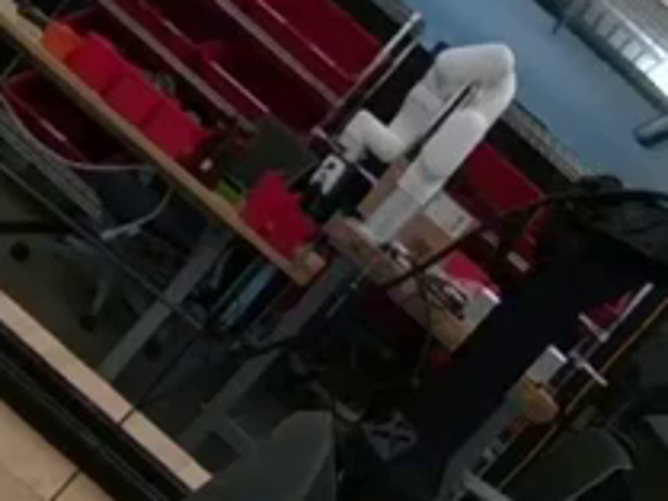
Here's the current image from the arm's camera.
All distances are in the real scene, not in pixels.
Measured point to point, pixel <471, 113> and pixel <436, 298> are 0.51 m apart.
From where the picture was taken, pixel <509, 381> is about 0.75 m away.
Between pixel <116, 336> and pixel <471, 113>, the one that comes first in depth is pixel <471, 113>.
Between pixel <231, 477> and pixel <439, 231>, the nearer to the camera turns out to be pixel <231, 477>.
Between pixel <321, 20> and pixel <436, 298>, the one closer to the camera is pixel <436, 298>.
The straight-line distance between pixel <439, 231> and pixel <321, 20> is 1.20 m.
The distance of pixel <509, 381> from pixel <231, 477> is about 0.69 m.
